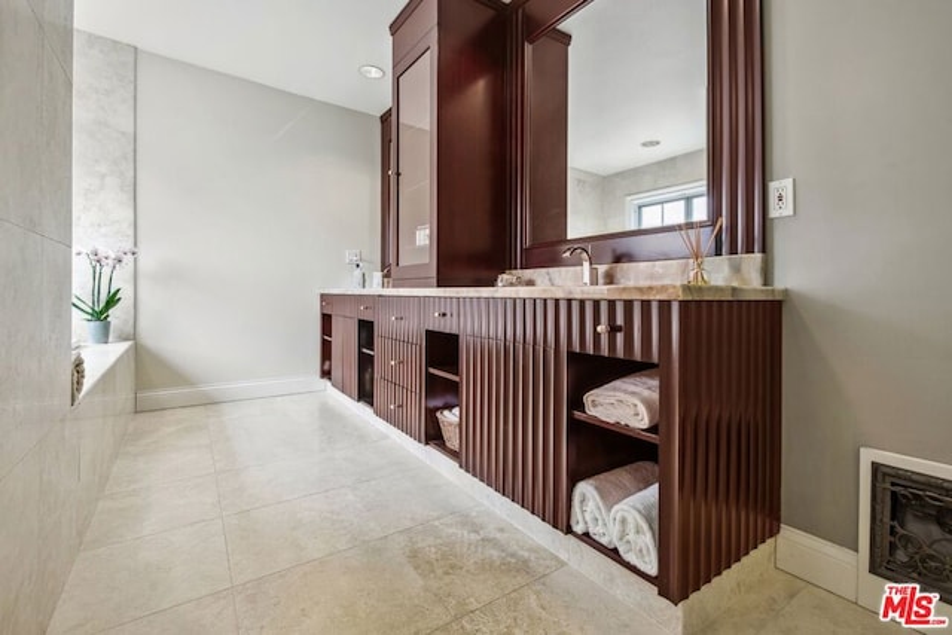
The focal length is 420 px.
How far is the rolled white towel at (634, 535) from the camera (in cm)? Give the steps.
Edge pixels: (653, 484), (652, 577)
True size ≈ 24.3 cm
Size in the image = √((653 − 652)² + (577 − 484)²) = 93 px
Depth = focal length × true size ÷ size in the image = 420 × 24.3 ÷ 93 = 109.7 cm
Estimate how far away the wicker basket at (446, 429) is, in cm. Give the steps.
Edge pixels: (450, 408), (453, 452)
True size ≈ 20.0 cm
Size in the image = √((453 − 450)² + (452 − 408)²) = 44 px
Depth = focal length × true size ÷ size in the image = 420 × 20.0 ÷ 44 = 190.9 cm
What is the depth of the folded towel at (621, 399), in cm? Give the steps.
Edge pixels: (582, 399), (659, 399)
True size ≈ 20.9 cm
Size in the image = 659 − 582 = 77 px
Depth = focal length × true size ÷ size in the image = 420 × 20.9 ÷ 77 = 114.0 cm
